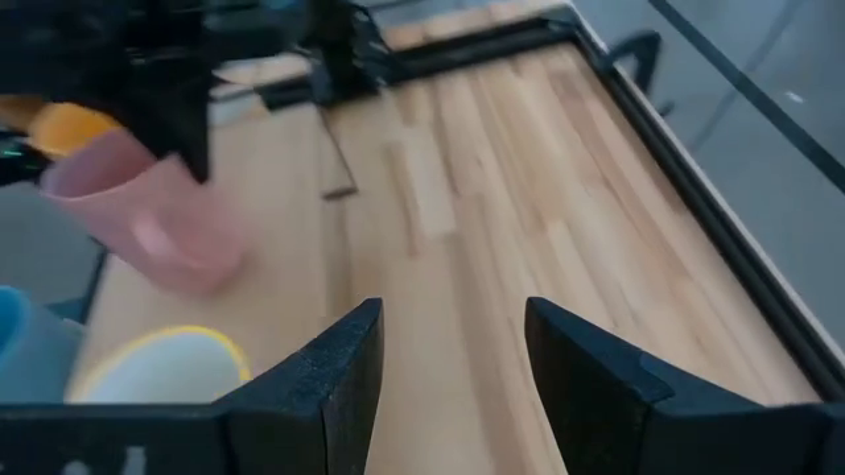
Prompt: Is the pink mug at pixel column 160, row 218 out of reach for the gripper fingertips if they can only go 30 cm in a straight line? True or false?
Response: False.

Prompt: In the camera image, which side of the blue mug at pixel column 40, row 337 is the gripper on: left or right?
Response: Right.

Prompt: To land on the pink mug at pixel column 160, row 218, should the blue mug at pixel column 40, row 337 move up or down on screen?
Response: Up.

